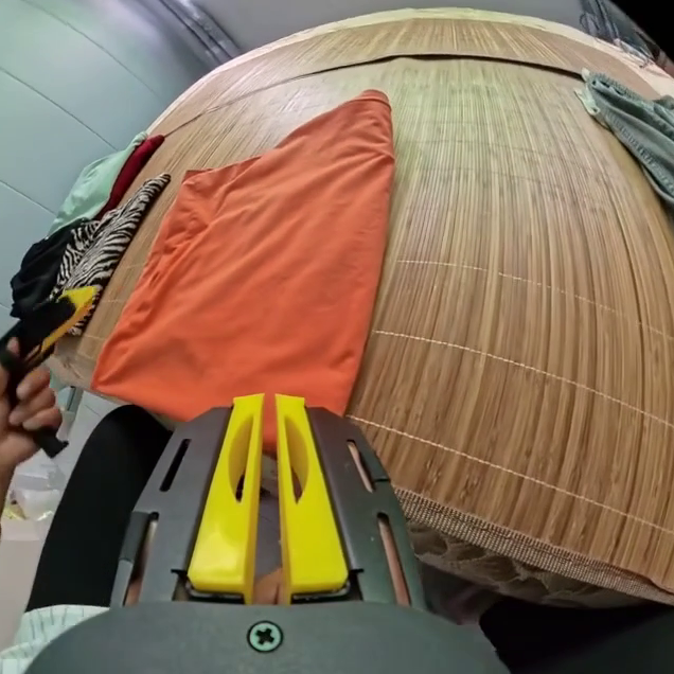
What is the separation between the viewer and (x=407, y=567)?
0.180 ft

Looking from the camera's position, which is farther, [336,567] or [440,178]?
[440,178]

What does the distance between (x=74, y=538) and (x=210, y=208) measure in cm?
41.1

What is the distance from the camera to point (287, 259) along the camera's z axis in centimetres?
24.7

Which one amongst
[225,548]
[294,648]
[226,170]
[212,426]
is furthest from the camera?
[226,170]

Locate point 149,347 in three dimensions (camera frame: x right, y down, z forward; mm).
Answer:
(-178, 2, 247)

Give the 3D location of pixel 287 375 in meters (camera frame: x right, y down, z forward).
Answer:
(-0.033, 0.025, 0.196)

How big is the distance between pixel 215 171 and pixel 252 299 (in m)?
0.26

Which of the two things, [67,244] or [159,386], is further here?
[67,244]

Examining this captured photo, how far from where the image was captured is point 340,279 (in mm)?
224

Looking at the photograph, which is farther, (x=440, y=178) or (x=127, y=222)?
(x=127, y=222)

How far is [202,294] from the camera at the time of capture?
0.26m

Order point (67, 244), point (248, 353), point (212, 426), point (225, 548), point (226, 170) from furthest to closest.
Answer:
point (67, 244)
point (226, 170)
point (248, 353)
point (212, 426)
point (225, 548)

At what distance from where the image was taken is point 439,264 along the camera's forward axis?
0.716 ft

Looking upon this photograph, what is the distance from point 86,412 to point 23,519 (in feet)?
3.64

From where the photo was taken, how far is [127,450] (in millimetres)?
241

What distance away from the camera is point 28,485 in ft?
4.44

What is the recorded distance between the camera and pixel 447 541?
5.88 inches

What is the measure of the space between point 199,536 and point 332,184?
0.976 feet

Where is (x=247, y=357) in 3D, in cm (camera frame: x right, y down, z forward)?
(-6.6, 1.4, 21.1)

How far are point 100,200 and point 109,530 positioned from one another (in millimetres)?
799

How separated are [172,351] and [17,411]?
16.2 cm

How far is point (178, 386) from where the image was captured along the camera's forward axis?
218 millimetres
